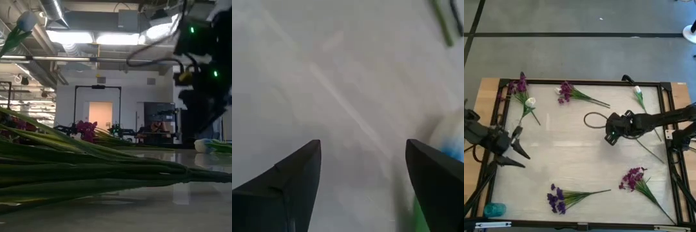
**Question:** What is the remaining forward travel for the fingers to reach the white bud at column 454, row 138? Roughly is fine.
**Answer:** Approx. 0.06m

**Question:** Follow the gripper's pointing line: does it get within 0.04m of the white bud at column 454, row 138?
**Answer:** No

